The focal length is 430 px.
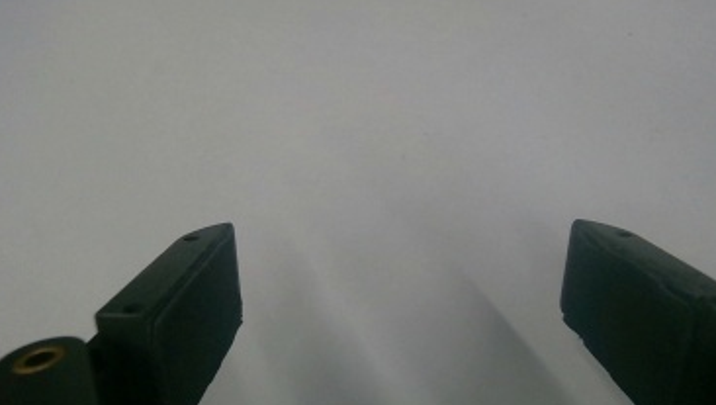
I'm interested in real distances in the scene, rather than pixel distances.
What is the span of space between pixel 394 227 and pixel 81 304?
4.07 inches

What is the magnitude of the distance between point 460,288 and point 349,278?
3.4cm

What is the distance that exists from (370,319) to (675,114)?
0.436 feet

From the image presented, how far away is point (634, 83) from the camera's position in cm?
16.1

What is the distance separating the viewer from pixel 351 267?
0.13 metres

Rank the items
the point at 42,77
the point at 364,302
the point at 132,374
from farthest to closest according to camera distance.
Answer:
the point at 42,77 → the point at 364,302 → the point at 132,374

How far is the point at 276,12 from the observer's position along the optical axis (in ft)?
0.67

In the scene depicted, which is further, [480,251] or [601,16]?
[601,16]

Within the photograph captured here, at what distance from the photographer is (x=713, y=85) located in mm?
158

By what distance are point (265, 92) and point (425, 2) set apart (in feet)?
0.29

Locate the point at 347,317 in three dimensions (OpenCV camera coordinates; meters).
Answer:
(-0.003, 0.034, 0.124)

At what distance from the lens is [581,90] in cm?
16.2

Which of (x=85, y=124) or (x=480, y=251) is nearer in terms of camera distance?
(x=480, y=251)

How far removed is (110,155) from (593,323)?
0.17 m

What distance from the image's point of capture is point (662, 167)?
0.14 metres

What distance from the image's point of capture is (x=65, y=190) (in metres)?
0.16

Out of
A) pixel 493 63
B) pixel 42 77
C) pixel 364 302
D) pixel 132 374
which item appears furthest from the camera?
pixel 42 77

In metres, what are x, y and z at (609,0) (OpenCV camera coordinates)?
(0.112, -0.090, 0.189)

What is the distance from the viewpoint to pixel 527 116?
157 mm

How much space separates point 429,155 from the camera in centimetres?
15.2

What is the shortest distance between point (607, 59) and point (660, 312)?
13.6 cm

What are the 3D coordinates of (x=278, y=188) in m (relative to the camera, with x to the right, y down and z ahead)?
(-0.028, -0.005, 0.151)

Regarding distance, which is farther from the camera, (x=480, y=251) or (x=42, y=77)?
(x=42, y=77)
